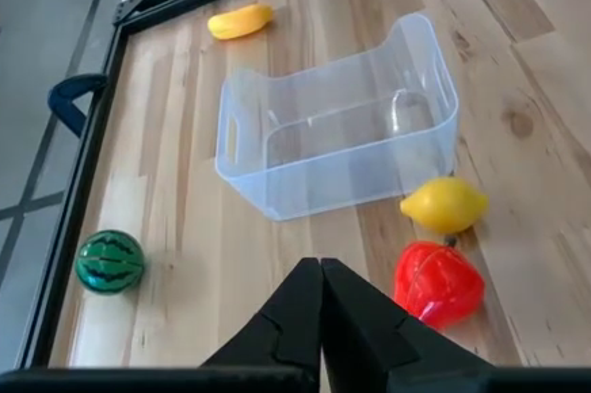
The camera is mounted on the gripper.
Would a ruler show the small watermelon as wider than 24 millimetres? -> yes
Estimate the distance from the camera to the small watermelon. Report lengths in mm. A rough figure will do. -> 401 millimetres
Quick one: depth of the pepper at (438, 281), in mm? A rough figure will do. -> 292 millimetres
